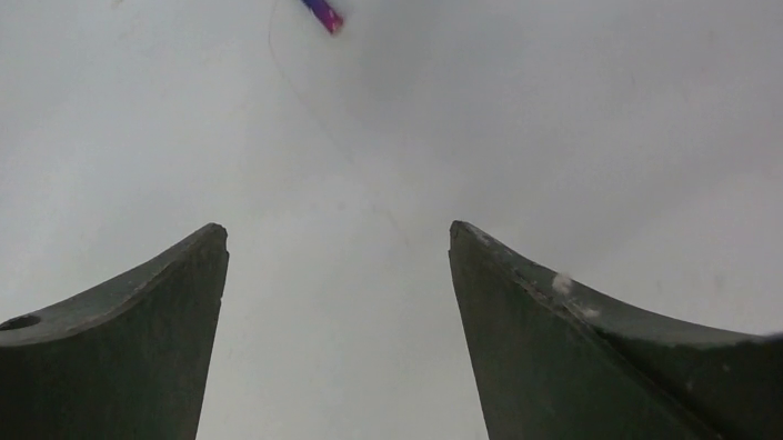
How far in front of the tool tip does the blue battery sit along the tool axis, ignoring sideways offset in centimeters? The blue battery is 16.2 centimeters ahead.
What lateral offset separates the blue battery from the gripper's fingertips in centimeters? Just about 1.4 centimeters left.
